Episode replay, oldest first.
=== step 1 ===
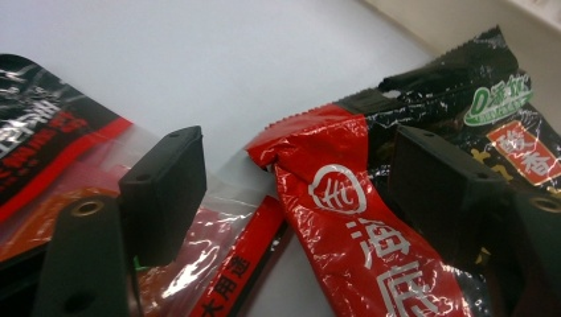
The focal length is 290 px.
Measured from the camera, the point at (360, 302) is 9.4 cm away.
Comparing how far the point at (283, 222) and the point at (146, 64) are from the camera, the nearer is the point at (283, 222).
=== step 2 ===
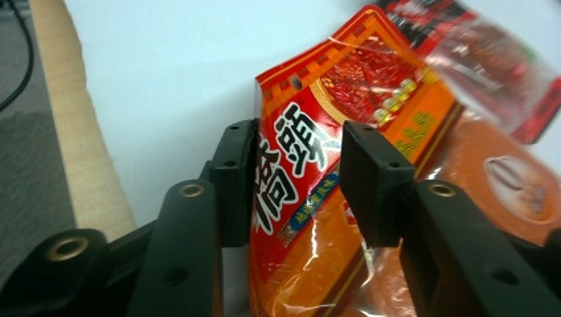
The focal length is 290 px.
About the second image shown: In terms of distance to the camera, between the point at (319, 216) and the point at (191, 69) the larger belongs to the point at (191, 69).
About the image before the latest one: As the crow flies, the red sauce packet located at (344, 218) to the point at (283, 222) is 2.8 cm.
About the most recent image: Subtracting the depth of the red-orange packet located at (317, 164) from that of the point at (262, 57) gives 3.7 cm.
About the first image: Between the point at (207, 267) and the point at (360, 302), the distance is 5.6 cm.
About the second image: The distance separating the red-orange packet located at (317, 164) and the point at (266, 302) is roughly 5.9 cm.
